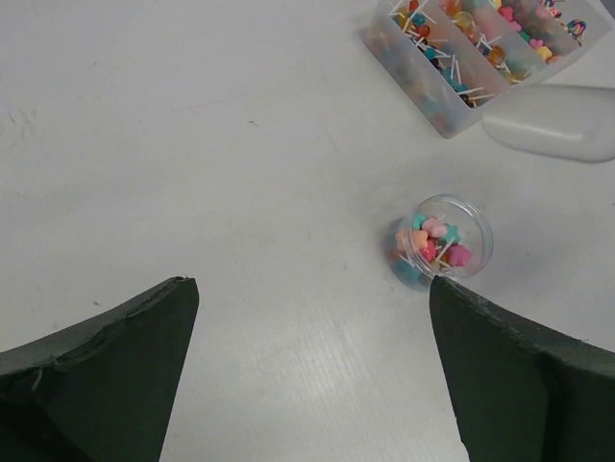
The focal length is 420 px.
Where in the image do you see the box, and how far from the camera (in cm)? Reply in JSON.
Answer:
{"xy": [406, 81], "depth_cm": 49.8}

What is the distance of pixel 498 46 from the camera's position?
524 millimetres

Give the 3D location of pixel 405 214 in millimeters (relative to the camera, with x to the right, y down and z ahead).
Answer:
(105, -18, 450)

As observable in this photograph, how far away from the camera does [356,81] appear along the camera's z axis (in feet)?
1.653

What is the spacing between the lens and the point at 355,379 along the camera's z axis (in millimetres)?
378

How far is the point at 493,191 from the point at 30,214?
481 mm

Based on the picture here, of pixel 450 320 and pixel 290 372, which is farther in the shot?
pixel 290 372

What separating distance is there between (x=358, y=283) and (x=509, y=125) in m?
0.193

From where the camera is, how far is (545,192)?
0.494m

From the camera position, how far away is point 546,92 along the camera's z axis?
1.080ft

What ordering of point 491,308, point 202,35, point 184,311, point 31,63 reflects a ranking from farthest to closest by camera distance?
1. point 202,35
2. point 31,63
3. point 184,311
4. point 491,308

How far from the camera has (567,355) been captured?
2.97 inches

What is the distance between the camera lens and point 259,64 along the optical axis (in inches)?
19.16

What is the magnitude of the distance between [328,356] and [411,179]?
0.709ft

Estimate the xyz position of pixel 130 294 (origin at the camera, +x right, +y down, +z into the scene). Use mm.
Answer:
(-157, 56, 371)

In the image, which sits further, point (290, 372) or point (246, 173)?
point (246, 173)

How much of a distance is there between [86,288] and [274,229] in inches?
6.94

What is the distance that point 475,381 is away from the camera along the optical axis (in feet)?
0.345

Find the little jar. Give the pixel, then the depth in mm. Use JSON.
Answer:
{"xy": [480, 224], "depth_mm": 406}
